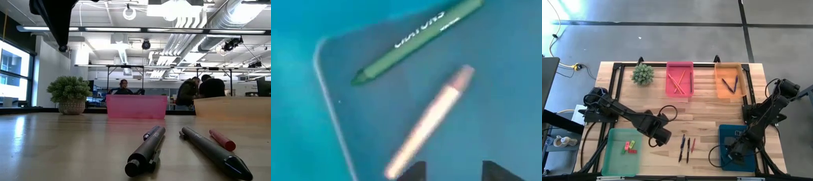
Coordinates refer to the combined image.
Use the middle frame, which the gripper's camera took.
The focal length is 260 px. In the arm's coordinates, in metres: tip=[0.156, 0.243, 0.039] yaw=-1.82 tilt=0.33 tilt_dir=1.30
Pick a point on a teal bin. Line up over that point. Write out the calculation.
Teal bin: at (271, 104)
Going straight down, the gripper lands at: (476, 134)
Error right in the picture ≈ -0.105 m
Error up in the picture ≈ 0.020 m
Picture right, in the arm's axes = (cos(yaw), sin(yaw)) = (cos(-1.82), sin(-1.82)) = (-0.247, -0.969)
Picture up, in the arm's axes = (-sin(yaw), cos(yaw)) = (0.969, -0.247)
Move = error right × picture right + error up × picture up = -0.105 × (-0.247, -0.969) + 0.020 × (0.969, -0.247) = (0.045, 0.097) m
Goal = tip + move = (0.156, 0.243) + (0.045, 0.097) = (0.201, 0.340) m
Distance to move = √(0.045² + 0.097²) = 0.107 m
Already lined up (within 0.02 m)? 0.107 ≥ 0.02, so no
